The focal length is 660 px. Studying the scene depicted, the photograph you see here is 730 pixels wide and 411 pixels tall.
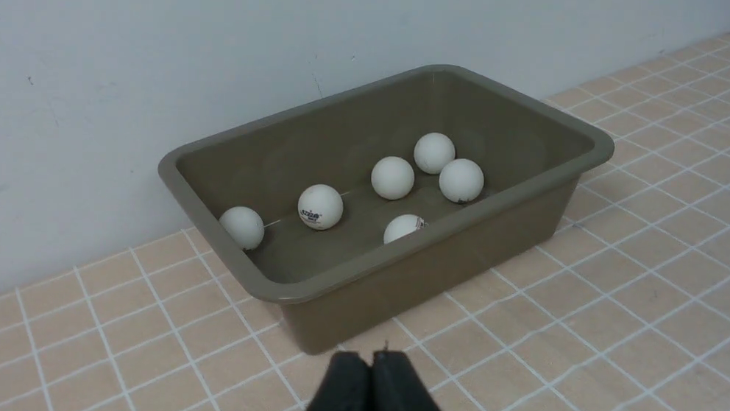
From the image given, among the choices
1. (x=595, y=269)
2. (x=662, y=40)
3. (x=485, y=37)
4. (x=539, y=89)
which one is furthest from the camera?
(x=662, y=40)

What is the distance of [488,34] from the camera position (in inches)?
26.11

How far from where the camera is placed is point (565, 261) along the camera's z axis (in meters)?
0.534

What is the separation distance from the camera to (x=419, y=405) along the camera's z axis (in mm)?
94

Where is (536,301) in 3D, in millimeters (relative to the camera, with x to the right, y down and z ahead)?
(128, 72, 496)

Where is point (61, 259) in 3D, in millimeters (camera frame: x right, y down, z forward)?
(-255, 46, 556)

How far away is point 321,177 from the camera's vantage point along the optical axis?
1.944ft

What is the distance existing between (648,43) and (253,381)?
61.4 centimetres

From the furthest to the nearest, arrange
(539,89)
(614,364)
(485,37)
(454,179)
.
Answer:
1. (539,89)
2. (485,37)
3. (454,179)
4. (614,364)

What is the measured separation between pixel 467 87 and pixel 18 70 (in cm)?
36.3

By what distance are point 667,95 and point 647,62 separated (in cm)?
9.3

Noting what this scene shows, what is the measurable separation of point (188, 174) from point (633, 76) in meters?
0.576

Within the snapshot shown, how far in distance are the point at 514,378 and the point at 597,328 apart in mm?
78

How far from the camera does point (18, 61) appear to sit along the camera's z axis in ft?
1.534

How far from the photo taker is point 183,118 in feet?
1.796

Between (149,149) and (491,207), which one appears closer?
(491,207)

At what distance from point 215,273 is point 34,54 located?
0.688ft

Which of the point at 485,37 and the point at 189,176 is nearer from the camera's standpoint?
the point at 189,176

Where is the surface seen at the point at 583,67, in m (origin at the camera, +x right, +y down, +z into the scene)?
(0.244, -0.154, 0.755)

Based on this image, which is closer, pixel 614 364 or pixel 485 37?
pixel 614 364

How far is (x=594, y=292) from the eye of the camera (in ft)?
1.645

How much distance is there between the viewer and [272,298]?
15.14 inches

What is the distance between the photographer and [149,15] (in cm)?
49.6
